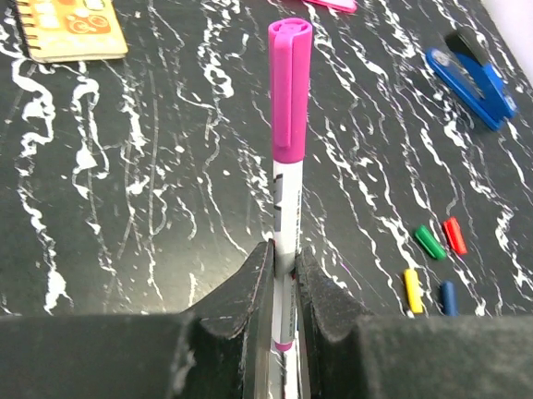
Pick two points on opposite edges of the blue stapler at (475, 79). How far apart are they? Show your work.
Actual span: about 13.7 cm
Edges: (445, 42), (506, 118)
Span in pixels = sqrt((506 - 445)^2 + (118 - 42)^2) = 97 px
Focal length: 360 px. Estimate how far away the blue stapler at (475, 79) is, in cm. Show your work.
Distance = focal length * actual span / span in pixels = 360 * 13.7 / 97 = 50.8 cm
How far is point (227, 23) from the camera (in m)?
0.421
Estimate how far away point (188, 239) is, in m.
0.314
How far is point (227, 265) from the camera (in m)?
0.317
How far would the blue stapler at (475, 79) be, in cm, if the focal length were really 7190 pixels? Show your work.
Distance = focal length * actual span / span in pixels = 7190 * 13.7 / 97 = 1015.5 cm
